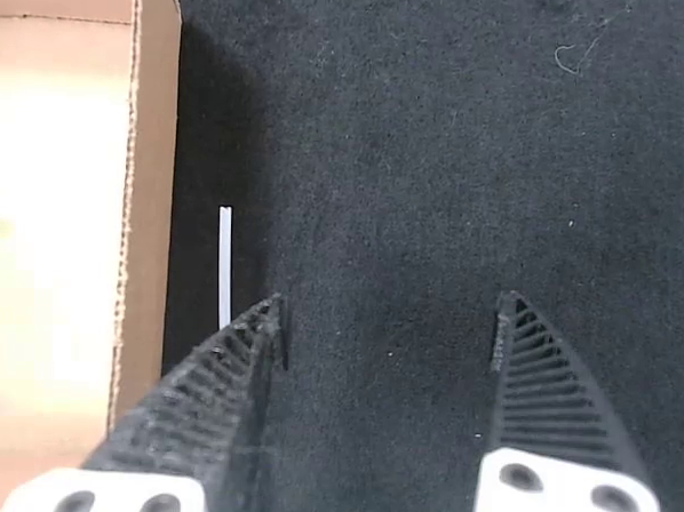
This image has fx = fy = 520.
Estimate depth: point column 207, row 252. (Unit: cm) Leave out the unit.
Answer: 17.0
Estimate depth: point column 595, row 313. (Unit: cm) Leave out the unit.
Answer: 17.9
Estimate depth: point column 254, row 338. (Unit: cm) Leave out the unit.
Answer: 11.2
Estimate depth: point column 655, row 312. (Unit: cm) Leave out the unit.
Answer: 18.1
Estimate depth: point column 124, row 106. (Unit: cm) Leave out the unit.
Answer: 17.2
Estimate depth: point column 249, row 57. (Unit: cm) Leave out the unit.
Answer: 17.8
